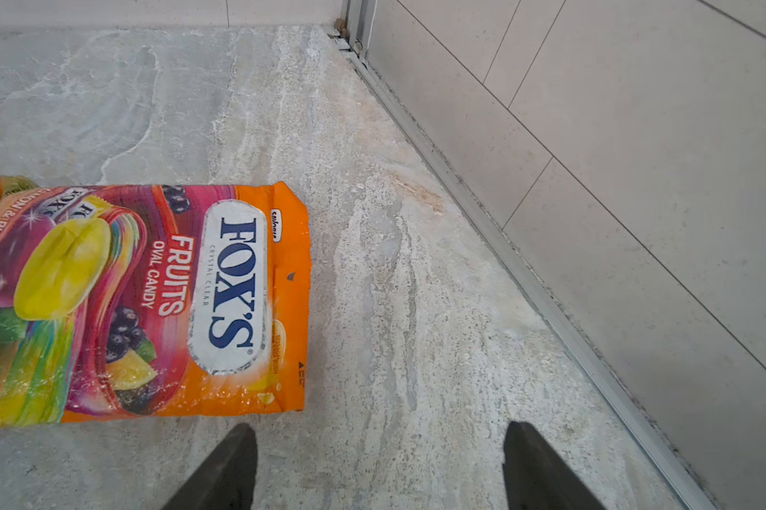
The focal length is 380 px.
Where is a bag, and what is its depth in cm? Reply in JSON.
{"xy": [126, 302], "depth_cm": 17.4}
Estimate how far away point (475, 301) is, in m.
0.259
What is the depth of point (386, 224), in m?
0.283
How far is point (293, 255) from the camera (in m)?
0.219
